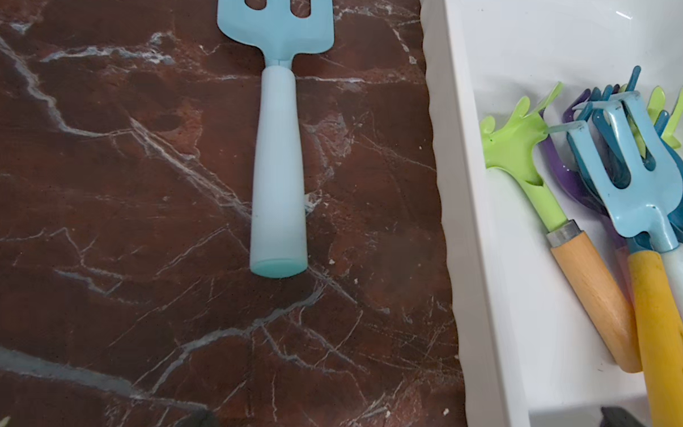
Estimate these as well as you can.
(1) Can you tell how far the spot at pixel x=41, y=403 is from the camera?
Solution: The camera is 16.7 cm from the spot at pixel x=41, y=403.
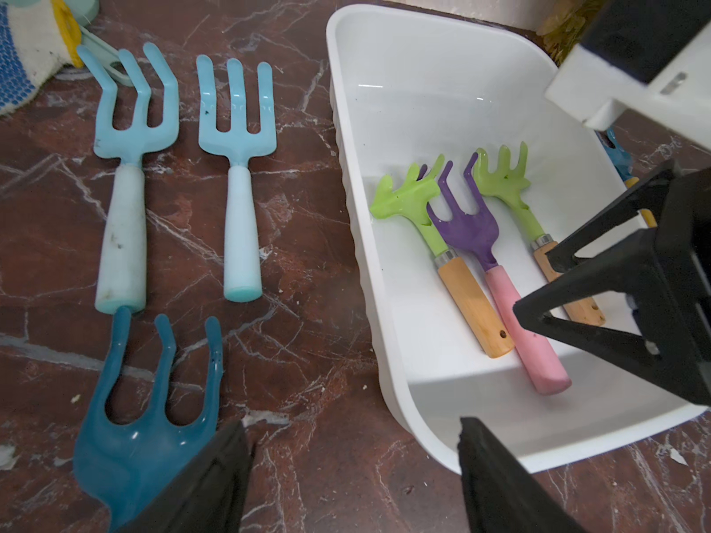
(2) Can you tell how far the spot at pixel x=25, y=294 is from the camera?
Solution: The camera is 18.8 cm from the spot at pixel x=25, y=294.
